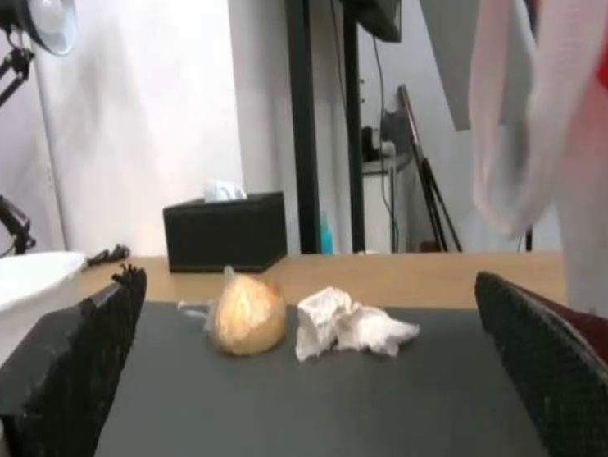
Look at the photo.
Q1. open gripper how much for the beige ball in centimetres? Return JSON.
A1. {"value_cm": 7.6}

